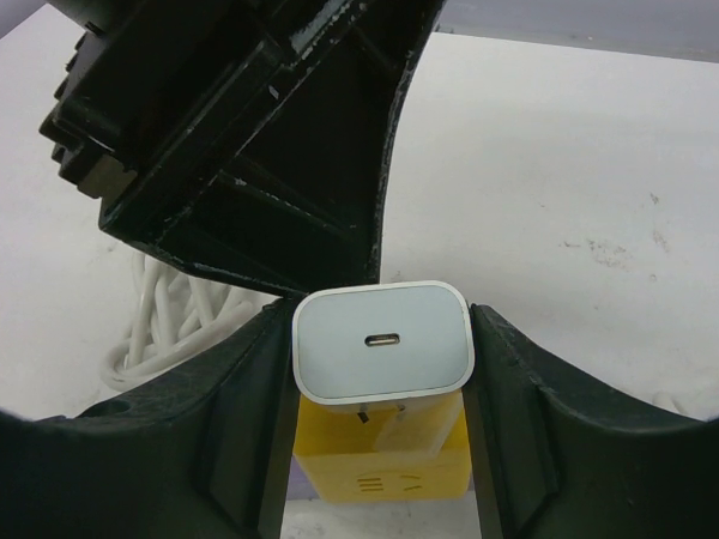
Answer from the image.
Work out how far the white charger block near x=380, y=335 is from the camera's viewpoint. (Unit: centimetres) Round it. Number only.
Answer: 12
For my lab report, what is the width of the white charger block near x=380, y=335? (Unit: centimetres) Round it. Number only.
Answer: 3
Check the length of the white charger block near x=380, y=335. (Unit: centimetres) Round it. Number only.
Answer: 4
